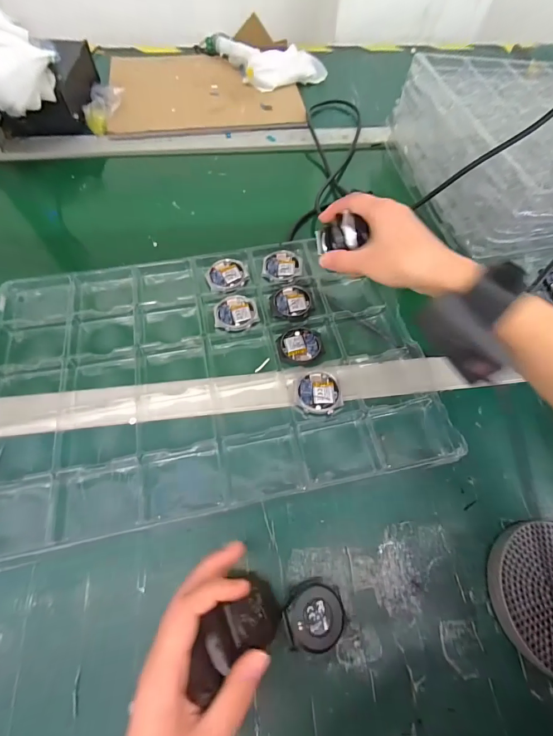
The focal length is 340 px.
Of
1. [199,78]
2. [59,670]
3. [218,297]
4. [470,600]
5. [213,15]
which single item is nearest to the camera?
[59,670]

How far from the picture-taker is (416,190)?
1.670 ft

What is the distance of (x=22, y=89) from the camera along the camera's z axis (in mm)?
455

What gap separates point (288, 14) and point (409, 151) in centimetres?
127.4

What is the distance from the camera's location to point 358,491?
32.1 cm

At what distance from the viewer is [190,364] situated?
1.240ft

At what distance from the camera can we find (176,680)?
206 mm

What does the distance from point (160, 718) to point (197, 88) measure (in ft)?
2.61

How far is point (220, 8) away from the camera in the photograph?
54.80 inches

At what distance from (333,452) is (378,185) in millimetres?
515

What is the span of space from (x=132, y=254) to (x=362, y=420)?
1.951ft

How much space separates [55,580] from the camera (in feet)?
0.92

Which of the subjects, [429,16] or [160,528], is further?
[429,16]

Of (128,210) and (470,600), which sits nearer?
(470,600)

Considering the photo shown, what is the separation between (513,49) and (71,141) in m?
0.92

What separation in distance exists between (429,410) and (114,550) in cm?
32.1

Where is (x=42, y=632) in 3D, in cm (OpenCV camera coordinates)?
(-18.0, 20.4, 26.5)

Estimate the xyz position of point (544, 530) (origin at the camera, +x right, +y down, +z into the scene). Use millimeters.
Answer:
(238, 144, 306)

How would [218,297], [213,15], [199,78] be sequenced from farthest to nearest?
[213,15] > [199,78] > [218,297]

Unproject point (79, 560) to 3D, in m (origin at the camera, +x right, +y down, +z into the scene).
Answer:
(-0.164, 0.161, 0.287)

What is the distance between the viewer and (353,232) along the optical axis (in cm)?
31.8

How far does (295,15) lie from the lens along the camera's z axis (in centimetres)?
126.0

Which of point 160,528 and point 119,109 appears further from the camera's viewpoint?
point 119,109
